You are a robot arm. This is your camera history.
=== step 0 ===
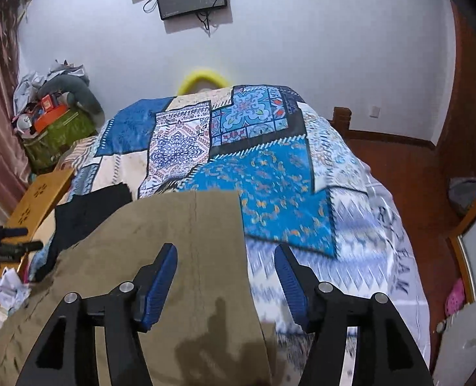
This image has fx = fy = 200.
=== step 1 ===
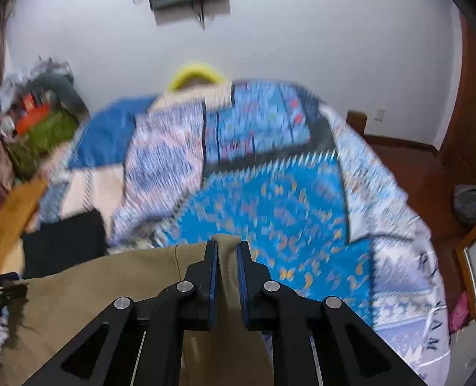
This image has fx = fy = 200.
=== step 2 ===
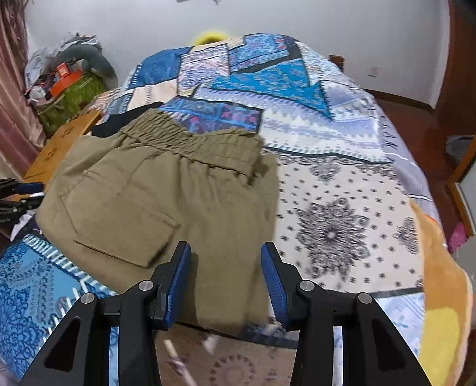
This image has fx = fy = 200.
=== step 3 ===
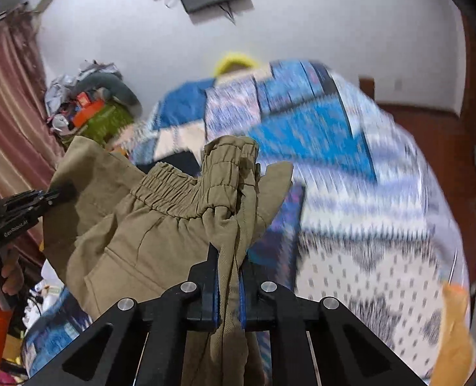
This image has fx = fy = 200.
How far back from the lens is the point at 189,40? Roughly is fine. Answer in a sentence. From where the picture was taken, the point at 189,40 is about 104 centimeters away.
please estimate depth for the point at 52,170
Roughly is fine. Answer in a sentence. The point at 52,170 appears at a camera distance of 114 centimeters.
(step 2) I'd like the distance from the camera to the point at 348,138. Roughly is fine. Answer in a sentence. The camera is separated from the point at 348,138 by 31 centimeters.
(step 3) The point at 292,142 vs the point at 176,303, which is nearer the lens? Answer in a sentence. Weighing the point at 292,142 against the point at 176,303 for camera distance, the nearer is the point at 176,303.
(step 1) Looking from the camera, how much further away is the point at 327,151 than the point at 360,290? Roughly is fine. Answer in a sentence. The point at 327,151 sits deeper in the scene than the point at 360,290, by 10 centimeters.
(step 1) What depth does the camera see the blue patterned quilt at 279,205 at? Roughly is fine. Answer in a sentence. The blue patterned quilt at 279,205 has a depth from the camera of 27 centimeters.
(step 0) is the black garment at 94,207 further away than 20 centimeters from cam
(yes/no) Yes
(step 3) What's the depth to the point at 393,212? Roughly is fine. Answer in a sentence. The distance between the lens and the point at 393,212 is 25 centimeters.
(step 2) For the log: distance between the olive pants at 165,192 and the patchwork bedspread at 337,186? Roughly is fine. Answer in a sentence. The vector from the olive pants at 165,192 to the patchwork bedspread at 337,186 has a length of 21 centimeters.
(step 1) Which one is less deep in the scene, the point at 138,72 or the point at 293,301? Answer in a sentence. Out of the point at 138,72 and the point at 293,301, closest to the camera is the point at 293,301.
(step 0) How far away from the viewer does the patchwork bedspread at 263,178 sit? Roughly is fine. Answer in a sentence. The camera is separated from the patchwork bedspread at 263,178 by 32 centimeters.
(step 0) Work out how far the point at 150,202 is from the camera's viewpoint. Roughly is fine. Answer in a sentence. The picture puts the point at 150,202 at a depth of 26 centimeters.
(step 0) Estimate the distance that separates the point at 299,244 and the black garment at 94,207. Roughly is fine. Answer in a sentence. The direct distance between the point at 299,244 and the black garment at 94,207 works out to 44 centimeters.
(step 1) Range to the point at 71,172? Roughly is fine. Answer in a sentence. In camera coordinates, the point at 71,172 has a depth of 36 centimeters.
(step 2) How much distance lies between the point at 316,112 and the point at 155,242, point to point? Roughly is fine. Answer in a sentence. The direct distance between the point at 316,112 and the point at 155,242 works out to 34 centimeters.
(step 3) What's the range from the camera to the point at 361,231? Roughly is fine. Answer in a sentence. Judging by eye, the point at 361,231 is 25 centimeters from the camera.
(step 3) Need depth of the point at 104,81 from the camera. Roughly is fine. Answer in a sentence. Looking through the camera, the point at 104,81 is about 111 centimeters away.
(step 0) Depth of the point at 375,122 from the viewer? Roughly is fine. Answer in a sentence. The z-distance from the camera to the point at 375,122 is 126 centimeters.
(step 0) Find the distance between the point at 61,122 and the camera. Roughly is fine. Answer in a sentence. The range from the camera to the point at 61,122 is 94 centimeters.
